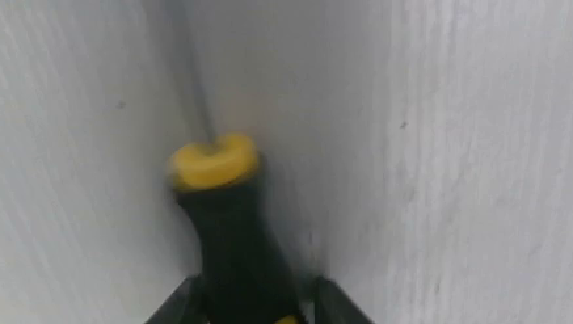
Relative to the camera, the screwdriver near (243, 249) sits at a depth of 0.13 meters.
In this image, the depth of the point at (382, 315) is roughly 0.15 meters.
The range from the camera to the point at (231, 282) is 0.13 meters.
Of the two, the point at (458, 224) and the point at (494, 64), the farther is the point at (458, 224).
The point at (119, 307) lies at roughly 0.16 meters from the camera.
The depth at the point at (237, 0) is 0.11 meters.
